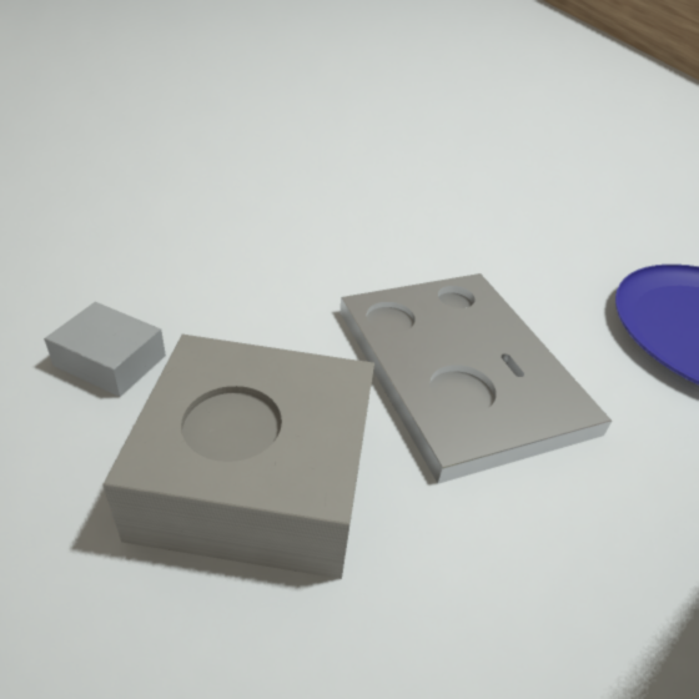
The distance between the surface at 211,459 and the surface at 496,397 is 0.16 m.
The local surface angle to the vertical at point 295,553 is 0 degrees.
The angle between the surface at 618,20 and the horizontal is 90 degrees.
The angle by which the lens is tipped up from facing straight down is 48 degrees.
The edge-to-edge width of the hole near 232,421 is 0.04 m.
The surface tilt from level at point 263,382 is 0 degrees.
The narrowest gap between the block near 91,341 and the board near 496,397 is 0.11 m.
